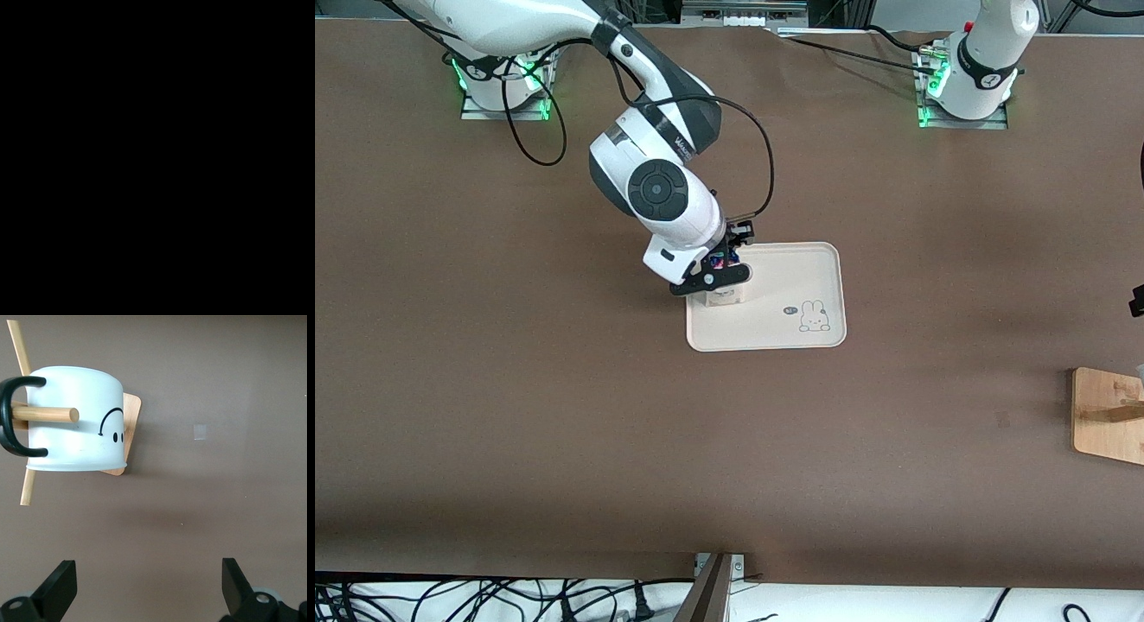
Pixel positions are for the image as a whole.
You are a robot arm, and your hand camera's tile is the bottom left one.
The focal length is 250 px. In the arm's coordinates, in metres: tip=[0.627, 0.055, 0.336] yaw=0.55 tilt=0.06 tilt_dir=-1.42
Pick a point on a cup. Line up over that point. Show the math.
Cup: at (91, 446)
Where the gripper would land: (165, 477)
Offset right in the picture: about -0.055 m
Offset up in the picture: about 0.076 m
Picture right, in the arm's axes = (cos(yaw), sin(yaw)) = (cos(0.55), sin(0.55)) = (0.853, 0.523)
Picture up, in the arm's axes = (-sin(yaw), cos(yaw)) = (-0.523, 0.853)
Move = offset right * picture right + offset up * picture up = -0.055 * (0.853, 0.523) + 0.076 * (-0.523, 0.853) = (-0.087, 0.036) m
Target = tip + move = (0.627, 0.055) + (-0.087, 0.036) = (0.540, 0.091) m
Length of the move = sqrt((-0.087)^2 + 0.036^2) = 0.094 m
Lined up before the move (within 0.02 m)? 0.094 >= 0.02, so no
